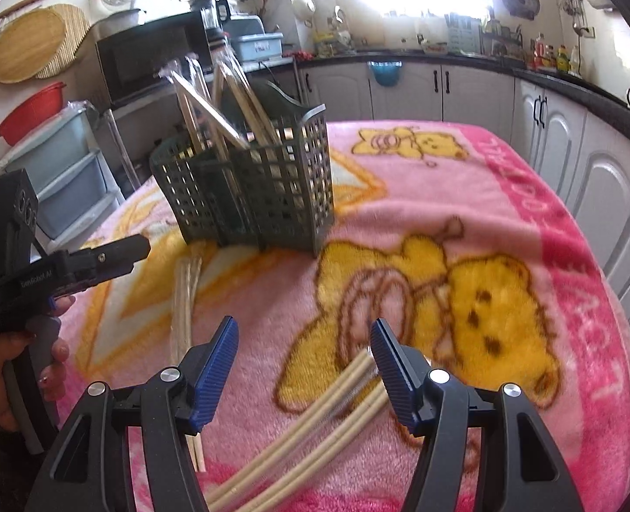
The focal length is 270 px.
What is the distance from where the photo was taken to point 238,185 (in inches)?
8.70

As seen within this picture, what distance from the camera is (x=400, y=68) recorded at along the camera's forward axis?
3.630 feet

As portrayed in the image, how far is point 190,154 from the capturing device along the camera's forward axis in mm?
281

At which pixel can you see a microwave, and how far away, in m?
(151, 58), 0.575 m

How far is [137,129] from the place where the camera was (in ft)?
3.11

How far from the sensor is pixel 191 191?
0.814 feet

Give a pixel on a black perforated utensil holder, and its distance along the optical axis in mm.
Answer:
[255, 193], 223 mm

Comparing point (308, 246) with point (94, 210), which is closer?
point (308, 246)

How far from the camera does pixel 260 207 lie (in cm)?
23.4

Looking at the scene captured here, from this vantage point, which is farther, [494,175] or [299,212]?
[494,175]

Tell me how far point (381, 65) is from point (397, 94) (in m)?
0.20

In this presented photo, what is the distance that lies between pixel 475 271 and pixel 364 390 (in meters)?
0.14

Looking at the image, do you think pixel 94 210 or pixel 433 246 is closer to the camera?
pixel 433 246

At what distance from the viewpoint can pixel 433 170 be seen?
0.34m

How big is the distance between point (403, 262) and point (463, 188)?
0.541 ft

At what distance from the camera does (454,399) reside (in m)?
0.06

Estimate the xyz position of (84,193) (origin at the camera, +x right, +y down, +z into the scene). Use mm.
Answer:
(-727, -201, 590)

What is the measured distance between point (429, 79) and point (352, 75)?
43.6 cm

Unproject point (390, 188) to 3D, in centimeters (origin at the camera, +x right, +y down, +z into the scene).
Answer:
(9.4, -8.4, 31.7)
